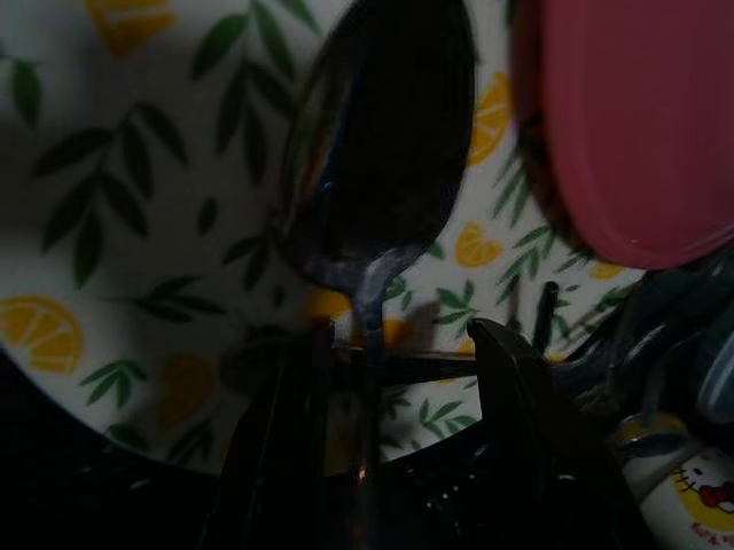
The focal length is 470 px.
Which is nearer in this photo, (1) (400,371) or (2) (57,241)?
(2) (57,241)

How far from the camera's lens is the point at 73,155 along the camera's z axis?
0.079 meters

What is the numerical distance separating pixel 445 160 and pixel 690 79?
7.9 centimetres

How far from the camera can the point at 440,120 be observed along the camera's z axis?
91 millimetres

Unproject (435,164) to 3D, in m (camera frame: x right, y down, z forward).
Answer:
(0.014, -0.022, 0.098)

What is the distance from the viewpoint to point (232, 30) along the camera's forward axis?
0.080 meters

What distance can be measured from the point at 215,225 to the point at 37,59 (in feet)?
0.128

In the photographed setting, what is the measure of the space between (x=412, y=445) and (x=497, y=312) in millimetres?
59

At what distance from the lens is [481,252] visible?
13.3 centimetres

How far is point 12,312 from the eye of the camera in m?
0.086

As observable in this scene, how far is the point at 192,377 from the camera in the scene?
0.373ft

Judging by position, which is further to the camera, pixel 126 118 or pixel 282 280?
pixel 282 280

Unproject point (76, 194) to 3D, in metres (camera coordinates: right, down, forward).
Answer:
(-0.052, -0.013, 0.082)

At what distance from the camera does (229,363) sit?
0.382 feet

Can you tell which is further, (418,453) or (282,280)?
(418,453)

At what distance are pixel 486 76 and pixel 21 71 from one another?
0.087 meters

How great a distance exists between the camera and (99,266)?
0.090 metres

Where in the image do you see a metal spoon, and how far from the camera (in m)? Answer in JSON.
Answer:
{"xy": [373, 160], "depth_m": 0.095}
